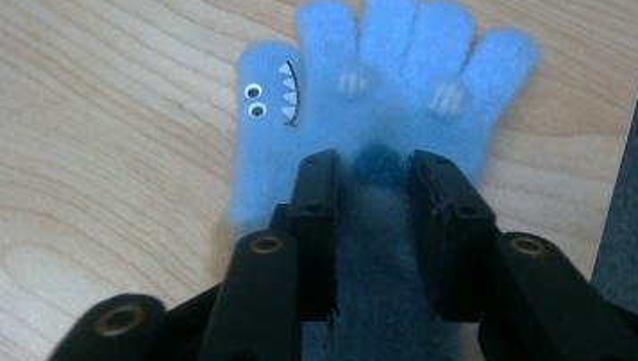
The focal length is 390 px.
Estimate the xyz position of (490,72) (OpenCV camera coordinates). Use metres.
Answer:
(0.055, -0.035, 0.121)

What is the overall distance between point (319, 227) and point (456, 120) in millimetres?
65

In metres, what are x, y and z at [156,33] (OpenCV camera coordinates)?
(-0.057, -0.052, 0.136)

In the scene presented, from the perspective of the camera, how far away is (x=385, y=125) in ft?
0.344

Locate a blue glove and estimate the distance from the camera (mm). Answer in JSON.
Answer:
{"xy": [377, 88], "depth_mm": 117}

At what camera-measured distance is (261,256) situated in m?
0.067

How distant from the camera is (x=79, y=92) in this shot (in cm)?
12.8

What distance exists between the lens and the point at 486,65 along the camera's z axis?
122 millimetres

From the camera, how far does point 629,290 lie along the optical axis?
0.677 m

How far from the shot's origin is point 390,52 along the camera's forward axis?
0.121 meters

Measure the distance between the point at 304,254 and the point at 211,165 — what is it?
0.189 ft

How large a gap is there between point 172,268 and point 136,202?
0.075 ft

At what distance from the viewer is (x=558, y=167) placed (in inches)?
4.64

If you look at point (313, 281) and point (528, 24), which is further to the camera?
point (528, 24)

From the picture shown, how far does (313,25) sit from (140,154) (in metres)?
0.069

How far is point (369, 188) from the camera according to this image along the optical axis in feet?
0.307

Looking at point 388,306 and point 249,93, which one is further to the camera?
point 249,93

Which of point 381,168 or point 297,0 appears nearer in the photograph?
point 381,168
